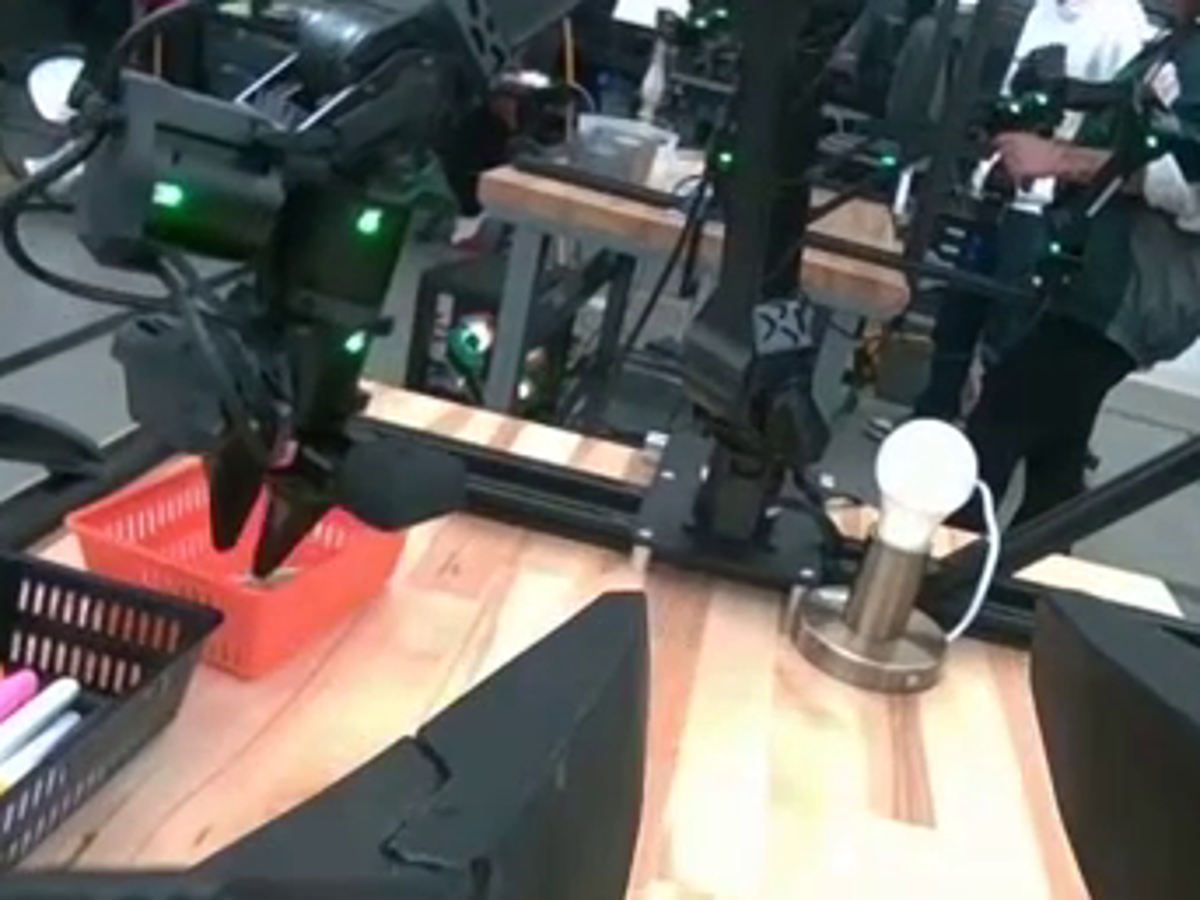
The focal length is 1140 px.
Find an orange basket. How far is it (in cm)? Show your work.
Position in the image: (148, 530)
Edge pixels: (68, 520), (350, 614)
Size in pixels = √((350 − 68)² + (614 − 520)²) = 297 px
Real size ≈ 13.7 cm
Depth = focal length × real size / size in pixels = 1140 × 13.7 / 297 = 52.6 cm
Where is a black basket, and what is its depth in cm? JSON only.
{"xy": [61, 621], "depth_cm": 48.8}
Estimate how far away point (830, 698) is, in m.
0.644
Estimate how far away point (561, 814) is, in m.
0.073
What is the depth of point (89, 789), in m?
0.429
